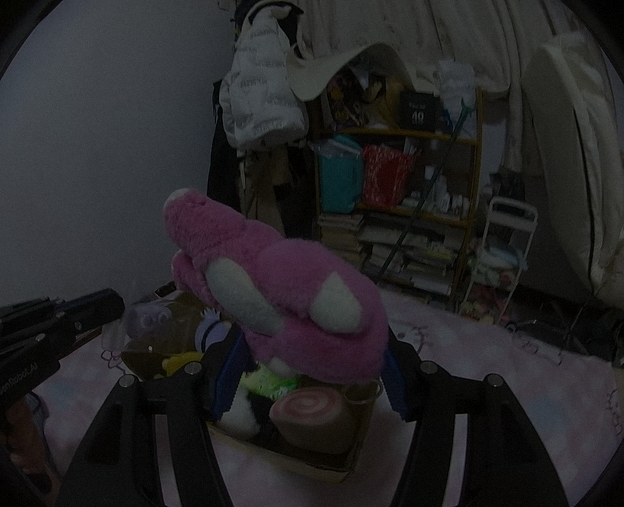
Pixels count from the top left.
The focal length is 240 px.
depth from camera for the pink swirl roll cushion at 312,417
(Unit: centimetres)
Maybe 17.5 centimeters.
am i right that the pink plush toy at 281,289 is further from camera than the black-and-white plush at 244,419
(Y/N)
N
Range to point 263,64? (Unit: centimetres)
Approximately 67.5 centimeters.
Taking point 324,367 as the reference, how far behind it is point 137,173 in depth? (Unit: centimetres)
Around 79.5 centimeters, I think.
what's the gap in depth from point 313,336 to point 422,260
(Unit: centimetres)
It's 89.2 centimeters deeper.
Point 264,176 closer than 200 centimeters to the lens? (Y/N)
Y
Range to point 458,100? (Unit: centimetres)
The camera is 61.6 centimeters from point 458,100.
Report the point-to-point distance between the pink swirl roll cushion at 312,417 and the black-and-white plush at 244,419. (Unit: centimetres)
Just about 6.6 centimeters.
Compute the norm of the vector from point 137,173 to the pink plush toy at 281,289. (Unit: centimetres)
My estimate is 121.6 centimeters.
